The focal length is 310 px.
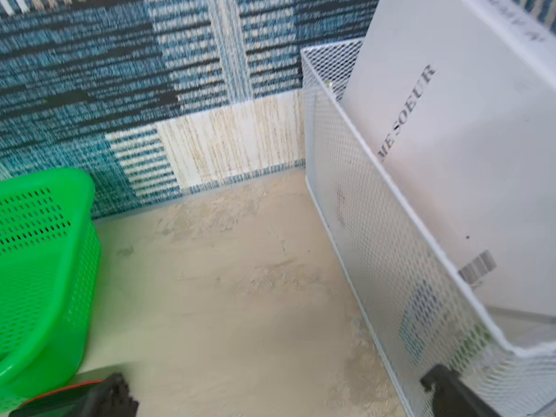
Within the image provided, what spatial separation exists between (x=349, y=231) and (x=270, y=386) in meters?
0.153

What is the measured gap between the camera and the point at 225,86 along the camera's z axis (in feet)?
1.456

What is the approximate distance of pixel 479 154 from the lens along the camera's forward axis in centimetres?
17.8

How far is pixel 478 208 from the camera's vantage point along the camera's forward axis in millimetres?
177

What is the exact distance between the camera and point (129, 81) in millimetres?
412

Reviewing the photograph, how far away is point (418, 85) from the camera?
227mm

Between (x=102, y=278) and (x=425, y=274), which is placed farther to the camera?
(x=102, y=278)

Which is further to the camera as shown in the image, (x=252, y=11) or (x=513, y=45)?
(x=252, y=11)

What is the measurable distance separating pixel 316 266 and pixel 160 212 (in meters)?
0.252

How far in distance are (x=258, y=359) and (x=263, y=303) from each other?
0.190 ft

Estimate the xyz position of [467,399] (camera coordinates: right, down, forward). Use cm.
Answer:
(4.9, 4.6, 7.9)

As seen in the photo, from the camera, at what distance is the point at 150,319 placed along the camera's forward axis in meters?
0.346

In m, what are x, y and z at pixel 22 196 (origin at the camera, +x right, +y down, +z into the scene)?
(-0.327, -0.014, 0.399)

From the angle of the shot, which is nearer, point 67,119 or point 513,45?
point 513,45

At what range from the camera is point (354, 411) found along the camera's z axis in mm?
260

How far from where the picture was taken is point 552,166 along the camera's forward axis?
14.1 cm

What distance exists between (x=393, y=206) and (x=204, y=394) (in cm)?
23.3
